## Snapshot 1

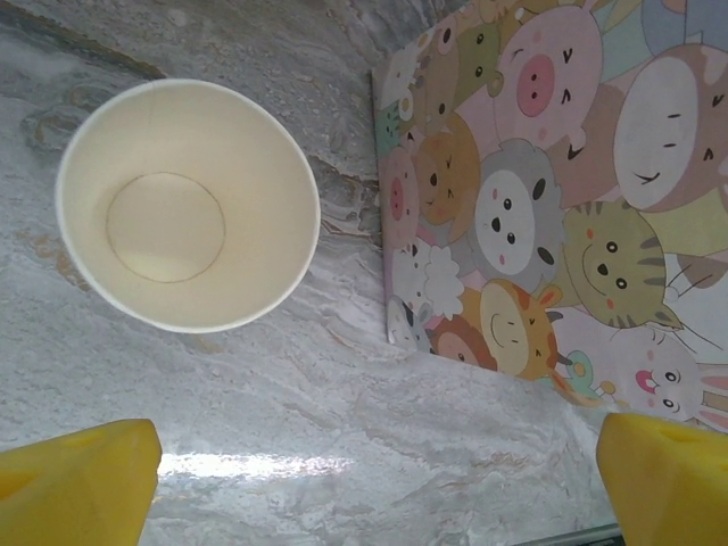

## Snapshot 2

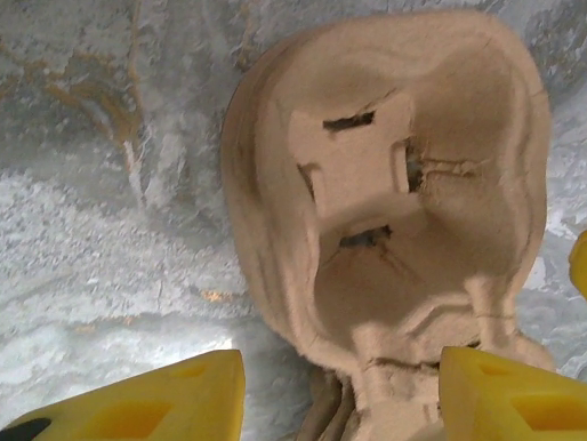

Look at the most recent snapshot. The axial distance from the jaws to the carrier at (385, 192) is 3.8 inches.
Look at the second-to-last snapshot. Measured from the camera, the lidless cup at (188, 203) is 9.9 inches away.
